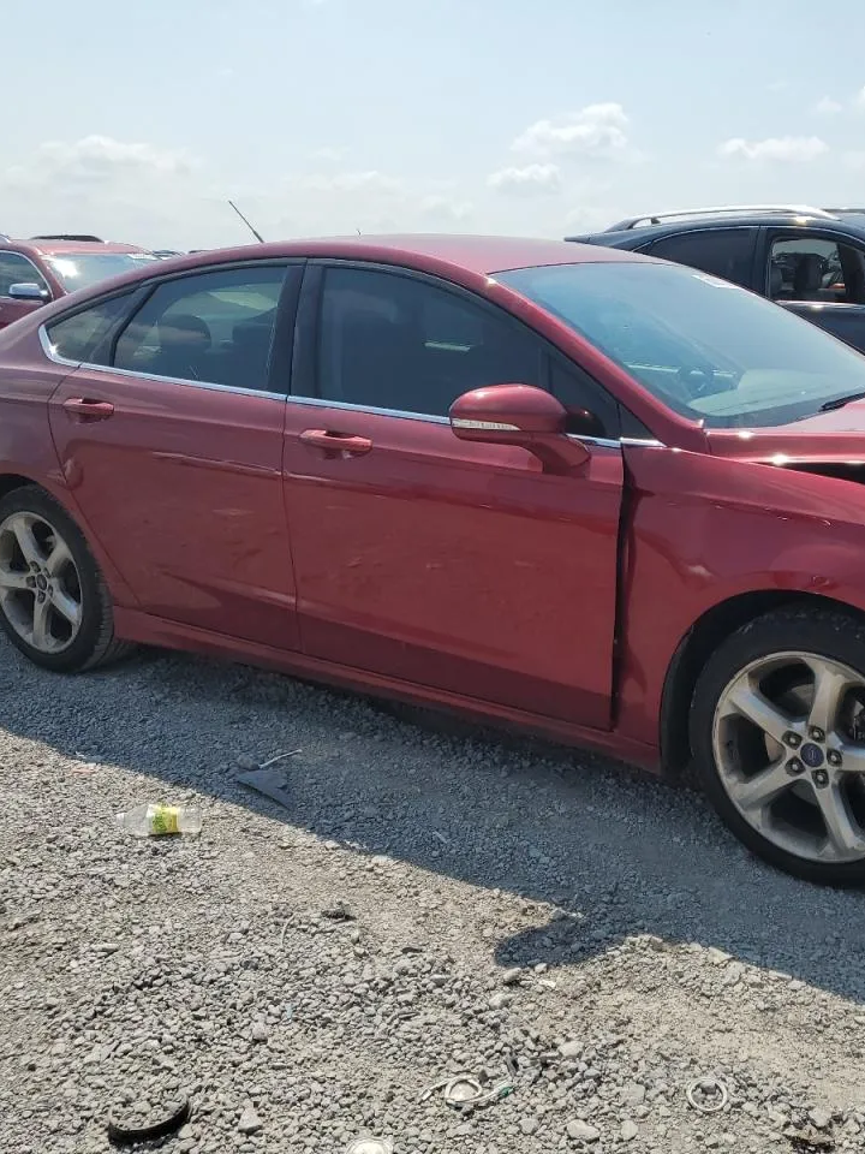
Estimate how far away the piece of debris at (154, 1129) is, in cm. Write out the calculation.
Opposite edges: (107, 1134), (191, 1112)
True size ≈ 16.4 cm
Size in pixels = √((191 - 107)² + (1134 - 1112)²) = 87 px
Focal length ≈ 1280 px
Depth = focal length × true size / size in pixels = 1280 × 16.4 / 87 = 241.3 cm
